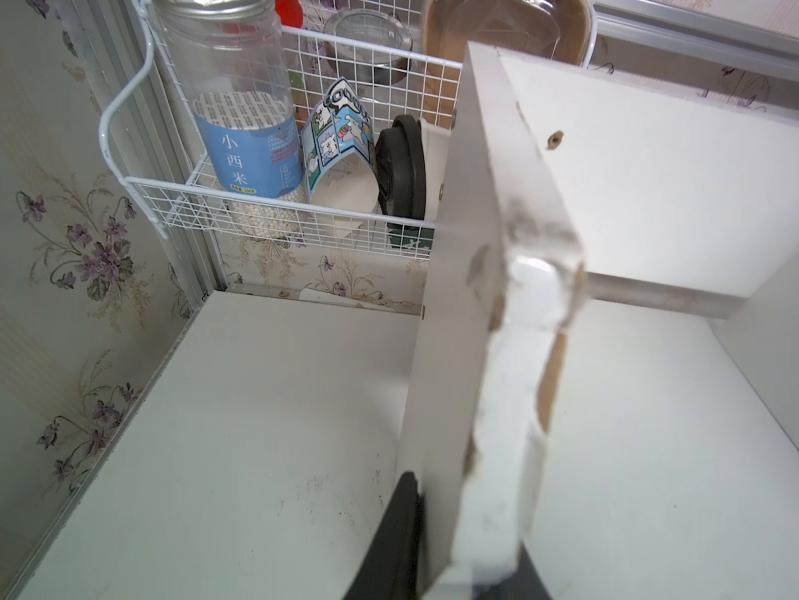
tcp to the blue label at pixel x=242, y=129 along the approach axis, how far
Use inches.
6.5 in
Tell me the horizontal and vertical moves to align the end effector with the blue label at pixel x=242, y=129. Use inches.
left 4.9 in, up 3.2 in
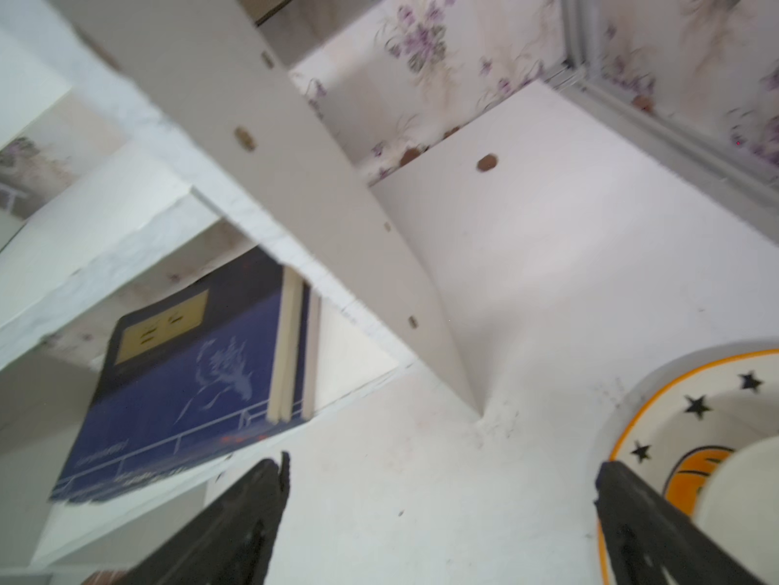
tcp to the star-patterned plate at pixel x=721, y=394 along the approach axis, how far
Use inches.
3.8 in
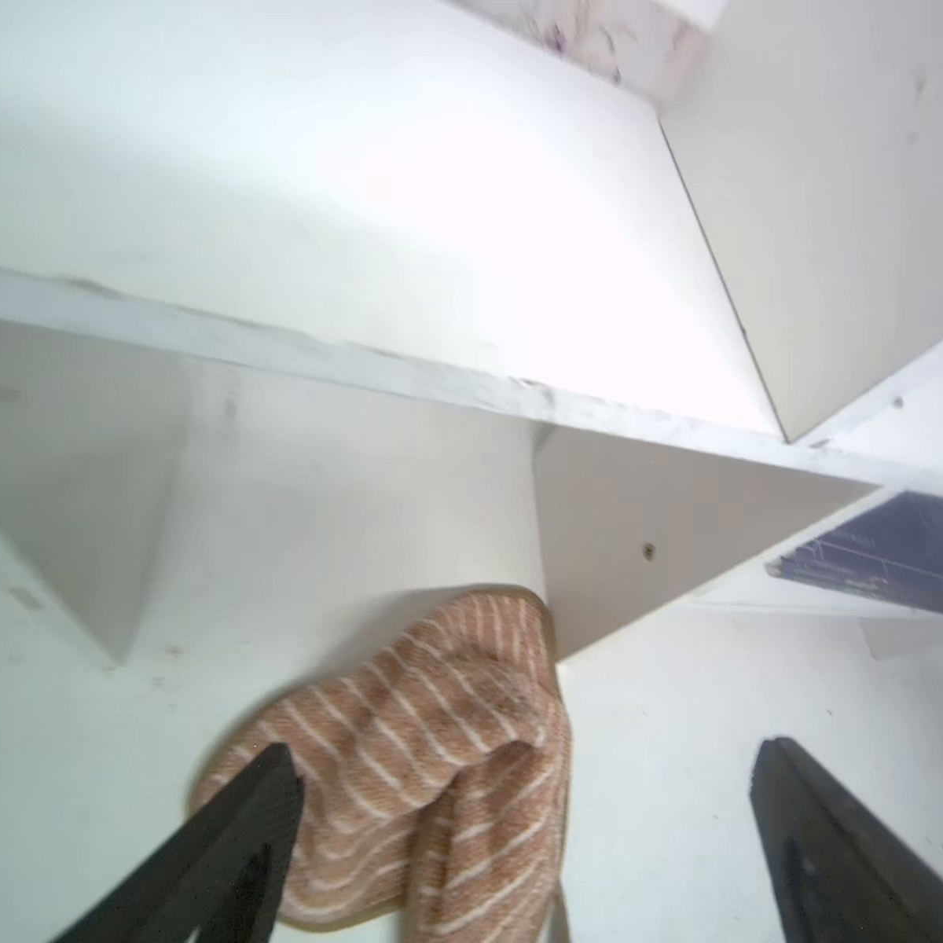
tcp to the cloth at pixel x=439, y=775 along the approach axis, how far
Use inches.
3.6 in
